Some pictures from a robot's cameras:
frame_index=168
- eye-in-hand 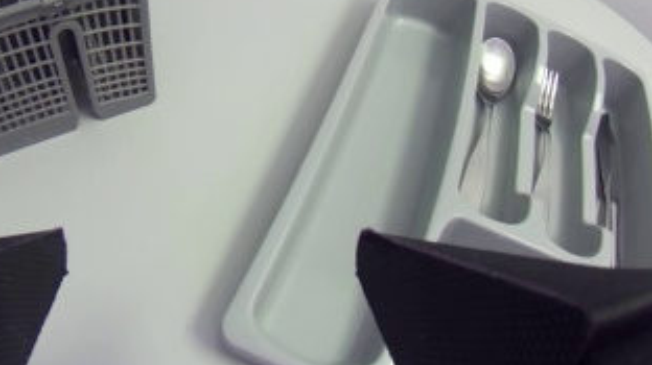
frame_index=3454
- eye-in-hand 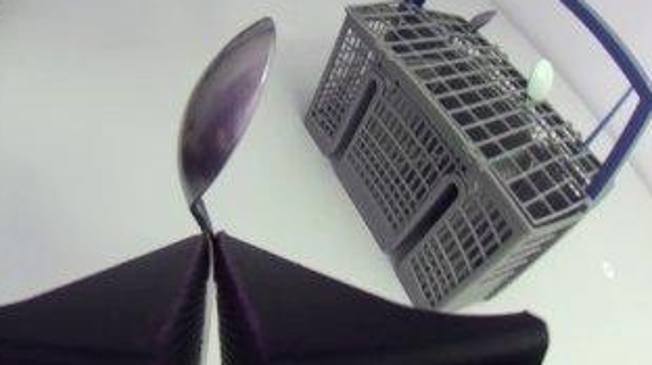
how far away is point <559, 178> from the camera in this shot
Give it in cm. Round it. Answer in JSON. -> {"result_cm": 28}
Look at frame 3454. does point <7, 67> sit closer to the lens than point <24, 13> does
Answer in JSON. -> {"result": true}
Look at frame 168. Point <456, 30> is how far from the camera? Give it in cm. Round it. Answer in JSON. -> {"result_cm": 42}
